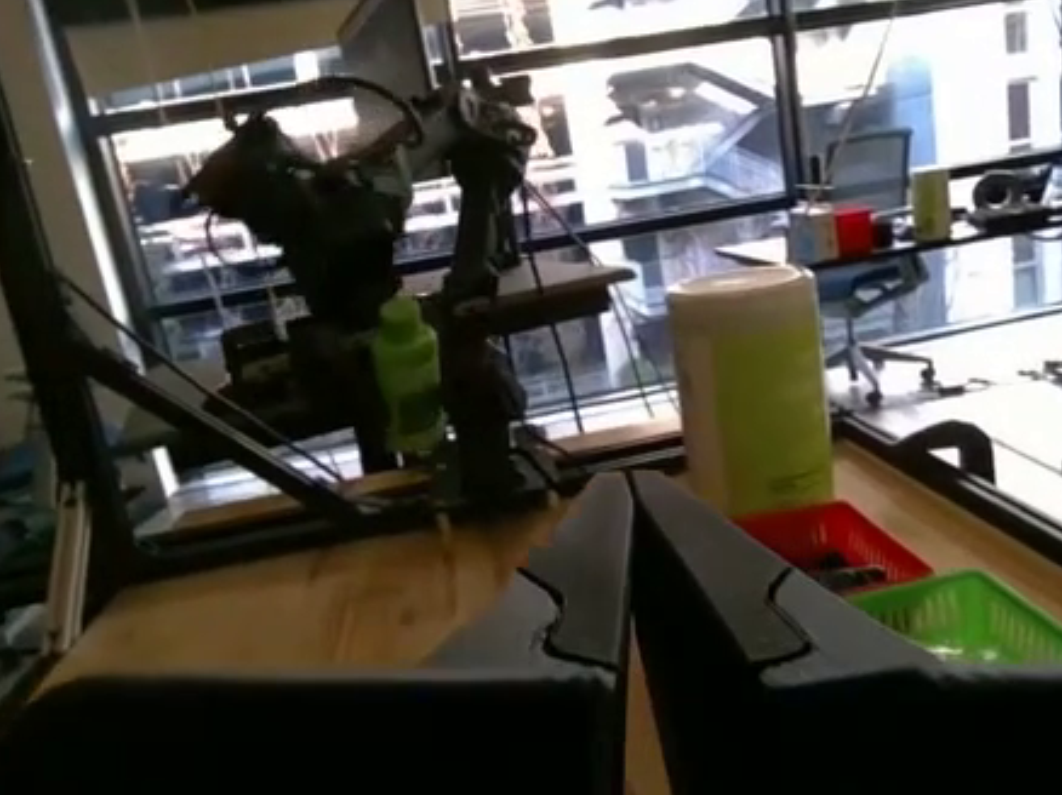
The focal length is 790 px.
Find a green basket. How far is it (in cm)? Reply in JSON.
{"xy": [961, 614], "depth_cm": 42.5}
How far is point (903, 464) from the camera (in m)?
0.707
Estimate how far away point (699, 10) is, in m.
3.424
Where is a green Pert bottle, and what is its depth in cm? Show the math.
Location: (406, 347)
Edges: (399, 297), (415, 451)
Size in the image = sqrt((415 - 399)^2 + (451 - 297)^2) = 155 px
Actual size ≈ 10.2 cm
Depth = focal length * actual size / size in the image = 790 * 10.2 / 155 = 52.0 cm
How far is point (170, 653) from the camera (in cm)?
59.1
